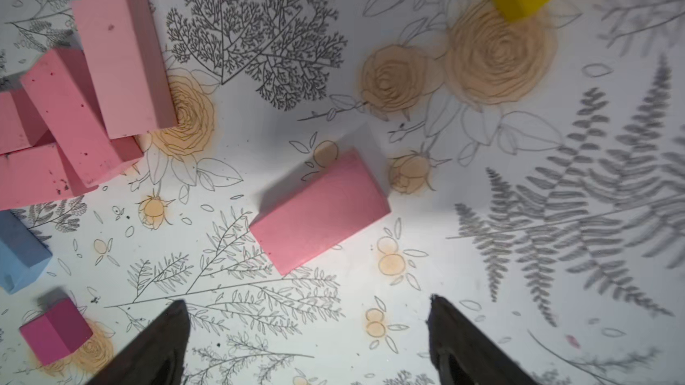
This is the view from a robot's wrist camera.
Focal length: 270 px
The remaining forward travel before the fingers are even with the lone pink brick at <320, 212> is 37 mm.
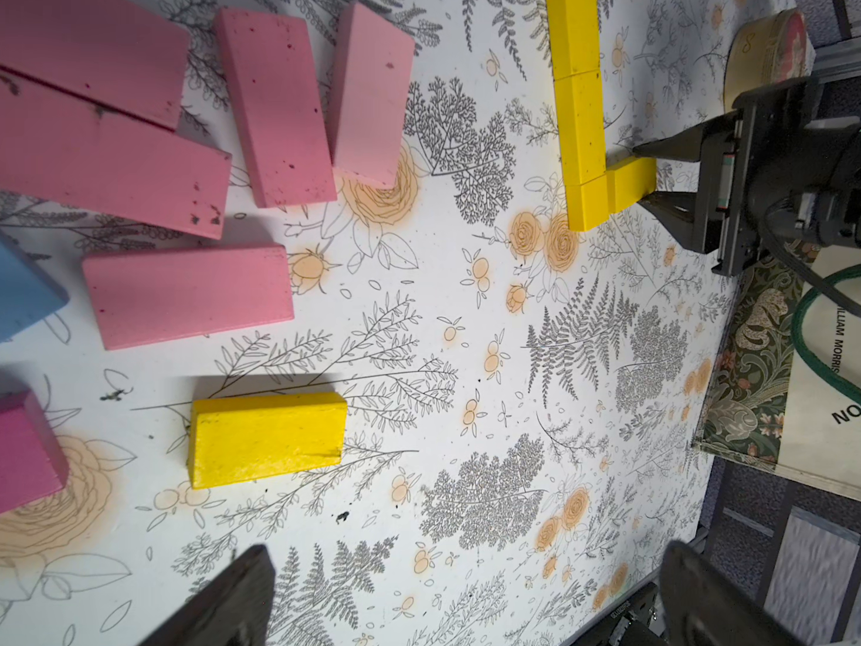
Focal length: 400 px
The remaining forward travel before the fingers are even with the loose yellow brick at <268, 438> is 68 mm.
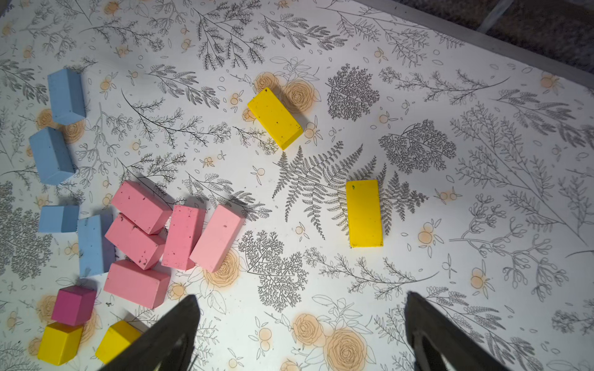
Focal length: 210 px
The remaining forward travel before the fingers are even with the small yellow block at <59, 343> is 61 mm.
